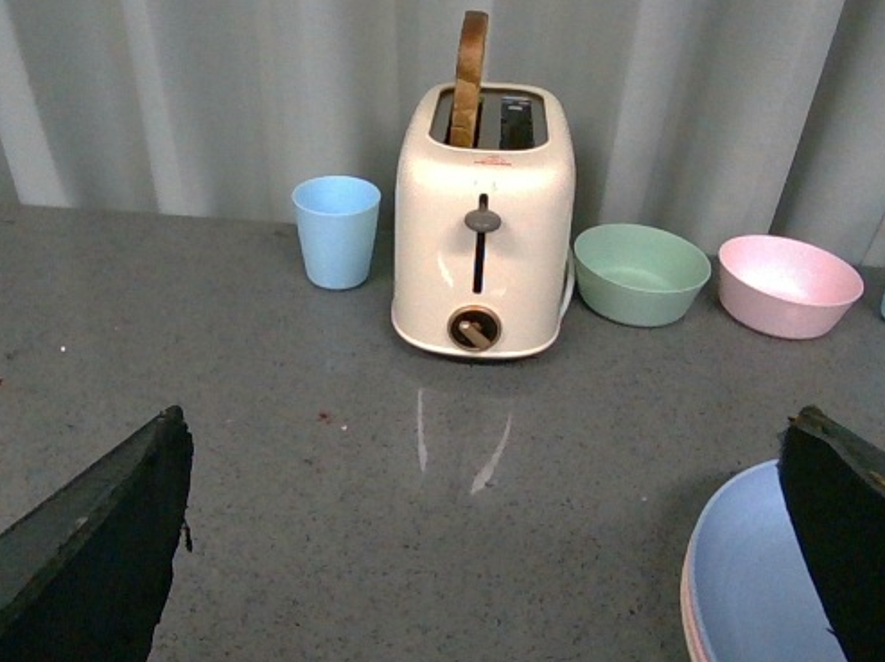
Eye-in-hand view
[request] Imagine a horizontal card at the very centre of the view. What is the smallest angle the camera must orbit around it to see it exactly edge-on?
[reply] 34°
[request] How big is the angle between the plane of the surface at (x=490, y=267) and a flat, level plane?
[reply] 87°
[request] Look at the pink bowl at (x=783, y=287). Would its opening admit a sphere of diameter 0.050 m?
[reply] yes
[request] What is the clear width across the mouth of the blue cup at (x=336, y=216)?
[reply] 0.073 m
